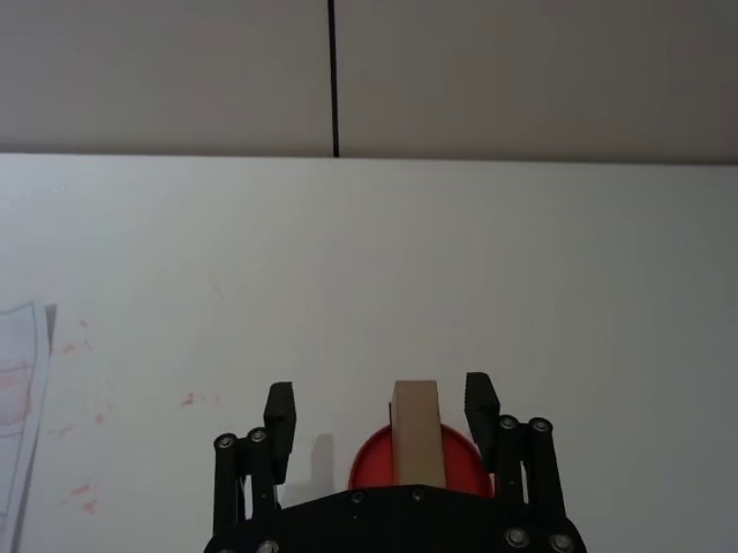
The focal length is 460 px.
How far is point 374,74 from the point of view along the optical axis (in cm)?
31.5

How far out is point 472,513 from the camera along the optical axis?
10.7 centimetres

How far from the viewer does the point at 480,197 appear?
0.34 meters

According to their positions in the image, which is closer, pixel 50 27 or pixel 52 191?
pixel 50 27

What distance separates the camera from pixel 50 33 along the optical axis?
29.8 cm

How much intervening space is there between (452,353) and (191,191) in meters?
0.22

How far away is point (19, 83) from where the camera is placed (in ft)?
1.06

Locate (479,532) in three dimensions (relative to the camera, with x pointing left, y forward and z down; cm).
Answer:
(-2.5, 10.3, 5.9)

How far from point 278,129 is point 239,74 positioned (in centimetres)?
4.8

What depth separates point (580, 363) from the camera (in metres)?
0.26

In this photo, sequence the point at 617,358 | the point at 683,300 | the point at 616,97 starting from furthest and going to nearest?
the point at 616,97 > the point at 683,300 > the point at 617,358

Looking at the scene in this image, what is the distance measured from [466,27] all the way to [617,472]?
0.28 metres

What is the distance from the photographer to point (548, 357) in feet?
0.86

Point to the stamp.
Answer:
[415, 433]

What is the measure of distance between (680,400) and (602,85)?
0.712 feet

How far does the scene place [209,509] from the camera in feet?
0.68

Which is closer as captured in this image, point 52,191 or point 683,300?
point 683,300

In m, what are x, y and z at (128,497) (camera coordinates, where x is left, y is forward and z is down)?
(0.111, 0.208, 0.102)
